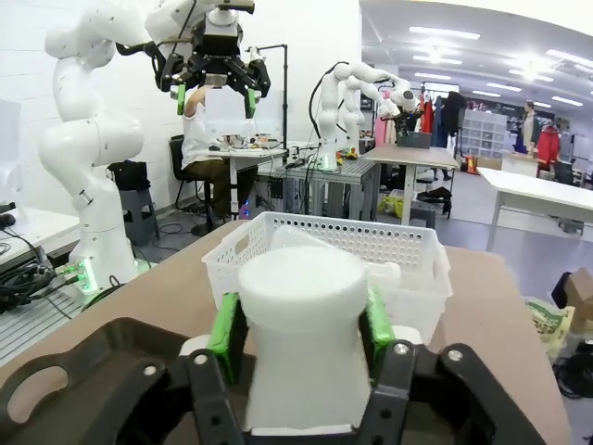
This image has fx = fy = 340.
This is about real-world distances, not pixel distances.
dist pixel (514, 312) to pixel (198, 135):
2.64 metres
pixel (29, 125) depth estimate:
1.85 metres
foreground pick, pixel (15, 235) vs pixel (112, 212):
pixel (112, 212)
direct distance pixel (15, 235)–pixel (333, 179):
1.76 metres
